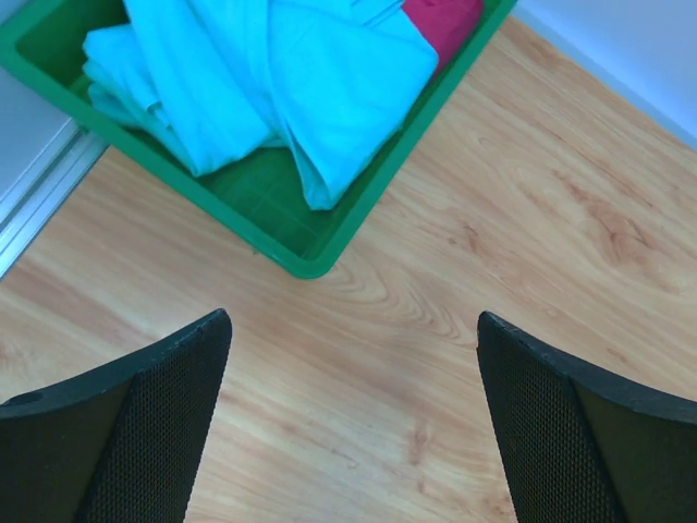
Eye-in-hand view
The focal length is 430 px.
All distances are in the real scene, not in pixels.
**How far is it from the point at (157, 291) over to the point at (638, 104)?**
About 0.519m.

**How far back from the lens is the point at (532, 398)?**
About 0.103m.

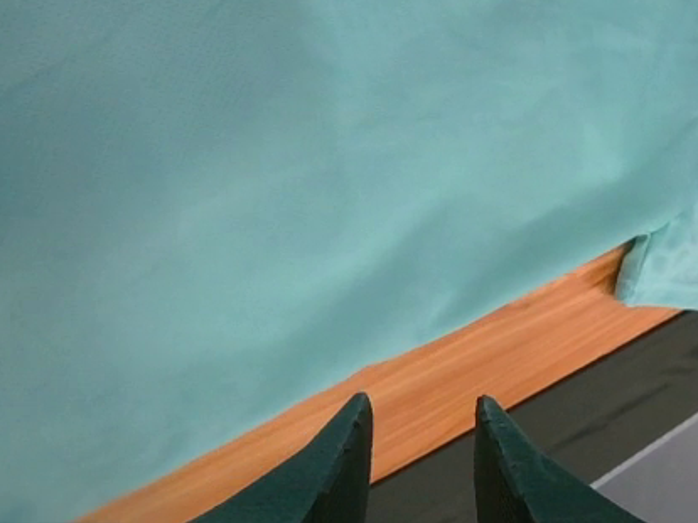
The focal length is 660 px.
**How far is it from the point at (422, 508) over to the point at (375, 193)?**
About 0.194m.

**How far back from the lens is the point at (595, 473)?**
About 0.435m.

